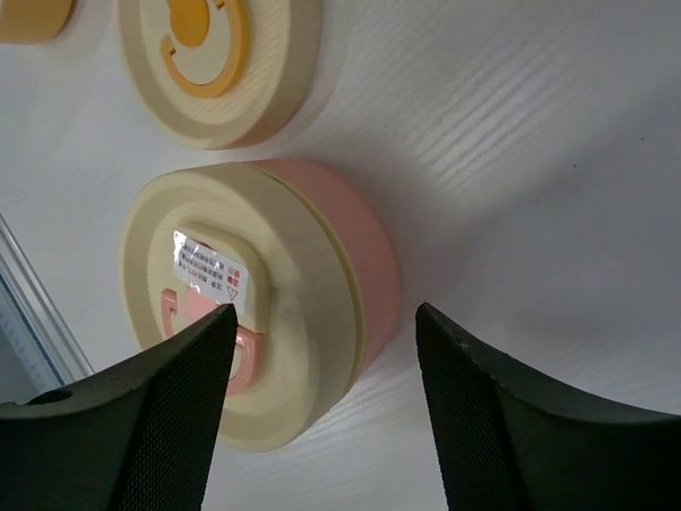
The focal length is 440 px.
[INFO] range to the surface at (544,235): 16.1 cm
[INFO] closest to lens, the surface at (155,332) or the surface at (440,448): the surface at (440,448)
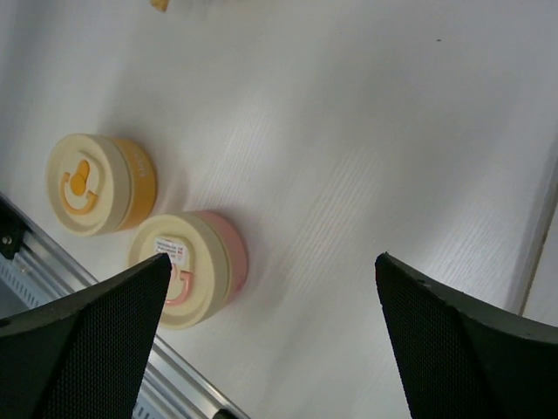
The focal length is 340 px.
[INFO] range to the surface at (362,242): 32.2 cm
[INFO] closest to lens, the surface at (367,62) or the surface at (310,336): the surface at (367,62)
